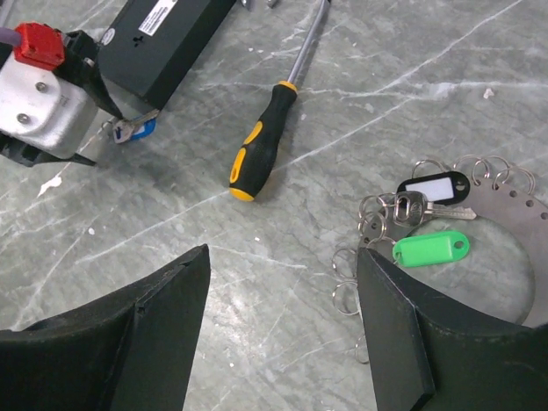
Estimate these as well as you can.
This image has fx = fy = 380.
The along-axis distance from the fingertips to the green tag near (x=440, y=248) works out to 6.0 centimetres.
The approach depth from the fingertips to the silver key near (x=414, y=211) is about 8.7 centimetres.
Straight-line range from the fingertips to the black tag near (x=445, y=186): 15.7 centimetres.
Measured against the claw, the silver key near (x=414, y=211) lies right.
I need to move sideways to line up with the green tag near (x=440, y=248), and the move is 9.9 centimetres to the right.
